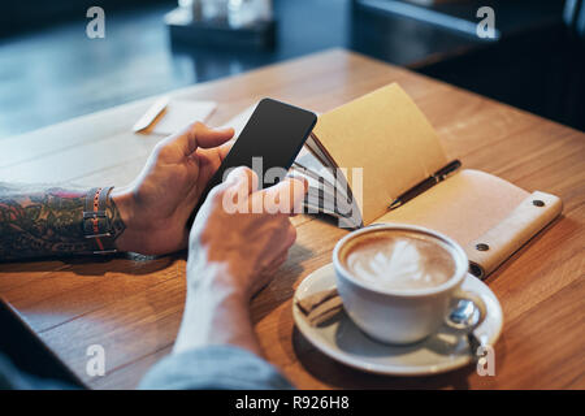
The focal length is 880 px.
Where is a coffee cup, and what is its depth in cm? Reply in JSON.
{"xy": [401, 281], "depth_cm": 68.6}
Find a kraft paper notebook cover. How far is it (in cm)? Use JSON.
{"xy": [404, 161], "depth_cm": 92.3}
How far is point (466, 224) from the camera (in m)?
0.87
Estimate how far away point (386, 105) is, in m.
0.94
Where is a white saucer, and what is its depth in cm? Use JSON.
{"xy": [386, 355], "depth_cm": 69.1}
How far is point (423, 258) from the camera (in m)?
0.71
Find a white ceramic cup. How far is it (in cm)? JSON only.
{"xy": [402, 303], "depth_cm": 65.7}
